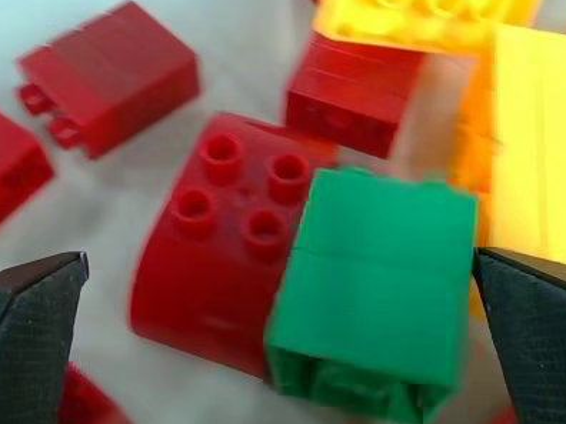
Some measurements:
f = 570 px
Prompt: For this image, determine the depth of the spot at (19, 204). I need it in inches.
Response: About 5.3 in.

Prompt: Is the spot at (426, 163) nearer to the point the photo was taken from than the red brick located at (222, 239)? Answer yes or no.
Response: No.

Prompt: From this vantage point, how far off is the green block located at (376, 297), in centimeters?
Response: About 9.4 cm.

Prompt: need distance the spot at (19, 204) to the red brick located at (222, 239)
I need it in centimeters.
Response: About 5.8 cm.

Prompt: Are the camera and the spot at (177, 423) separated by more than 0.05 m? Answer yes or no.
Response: Yes.

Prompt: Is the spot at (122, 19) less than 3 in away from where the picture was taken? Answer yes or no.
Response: No.

